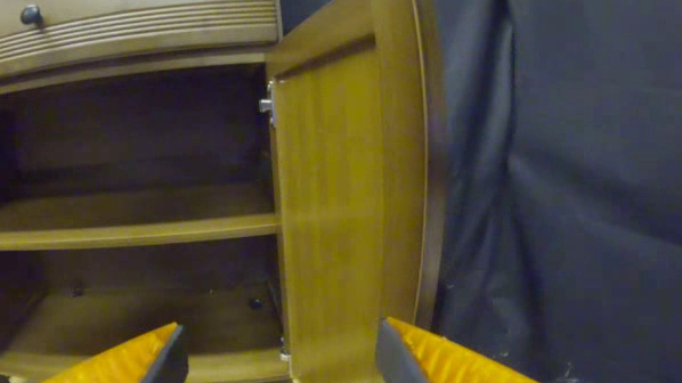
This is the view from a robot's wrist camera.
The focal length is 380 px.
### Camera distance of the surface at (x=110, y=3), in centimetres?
14.1 cm.

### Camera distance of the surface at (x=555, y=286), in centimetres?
89.4 cm.

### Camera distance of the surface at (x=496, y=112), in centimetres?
103.6 cm.

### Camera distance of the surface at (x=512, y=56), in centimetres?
101.5 cm.

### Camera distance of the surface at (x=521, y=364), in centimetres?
98.4 cm.

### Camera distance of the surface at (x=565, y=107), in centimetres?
85.8 cm.

